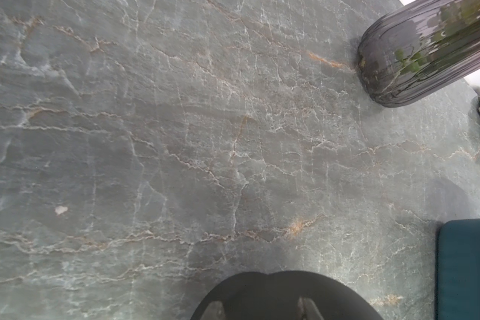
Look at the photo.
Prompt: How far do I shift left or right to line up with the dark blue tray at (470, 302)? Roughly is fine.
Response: Right: 0.26 m

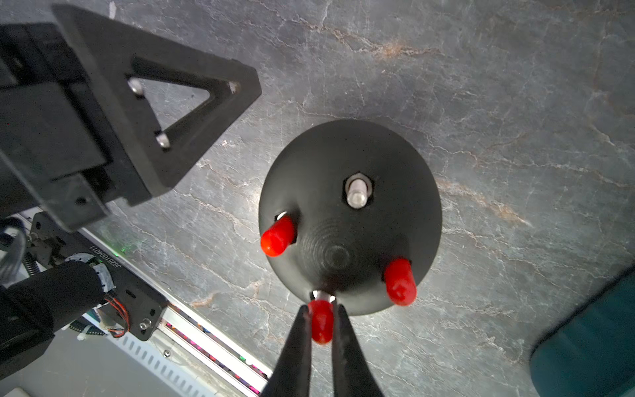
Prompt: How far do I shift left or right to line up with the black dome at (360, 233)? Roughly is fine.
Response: Right: 0.02 m

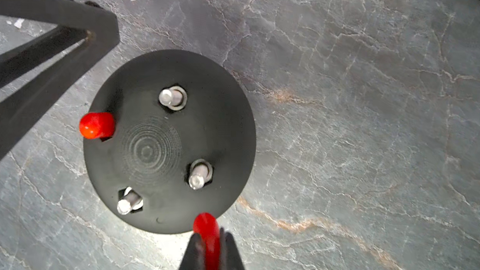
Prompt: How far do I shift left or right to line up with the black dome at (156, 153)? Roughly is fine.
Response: Left: 0.03 m

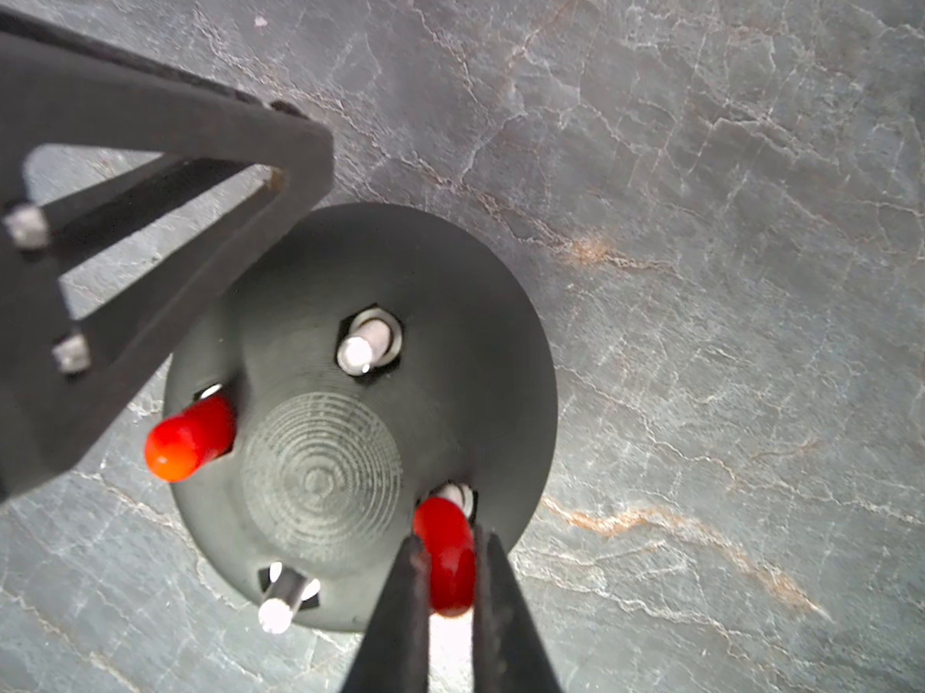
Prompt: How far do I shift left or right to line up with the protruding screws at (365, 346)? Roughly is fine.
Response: Left: 0.02 m

